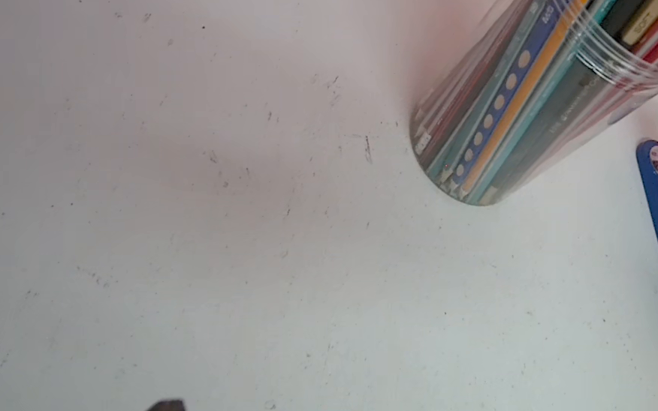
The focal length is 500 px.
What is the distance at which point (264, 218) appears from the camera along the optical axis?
26.9 cm

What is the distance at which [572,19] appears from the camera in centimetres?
18.0

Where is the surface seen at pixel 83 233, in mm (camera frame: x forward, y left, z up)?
(246, 102, -9)

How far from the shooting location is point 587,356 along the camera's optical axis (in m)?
0.29

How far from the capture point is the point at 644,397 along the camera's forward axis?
0.968ft

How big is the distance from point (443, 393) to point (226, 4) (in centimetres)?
23.8

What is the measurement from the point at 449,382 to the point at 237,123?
0.17 metres

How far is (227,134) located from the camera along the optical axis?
0.28m

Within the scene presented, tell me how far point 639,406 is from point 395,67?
25.0cm

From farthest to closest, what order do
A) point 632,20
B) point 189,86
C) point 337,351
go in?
point 189,86
point 337,351
point 632,20

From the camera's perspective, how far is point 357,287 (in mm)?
270

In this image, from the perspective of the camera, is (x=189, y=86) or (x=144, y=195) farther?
(x=189, y=86)

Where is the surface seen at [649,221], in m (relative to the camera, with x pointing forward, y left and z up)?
(0.346, -0.242, -0.013)

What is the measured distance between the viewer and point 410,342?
26.8 cm

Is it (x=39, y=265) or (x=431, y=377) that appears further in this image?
(x=431, y=377)

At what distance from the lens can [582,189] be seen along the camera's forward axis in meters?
0.34

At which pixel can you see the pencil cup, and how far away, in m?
(561, 76), 0.200 m
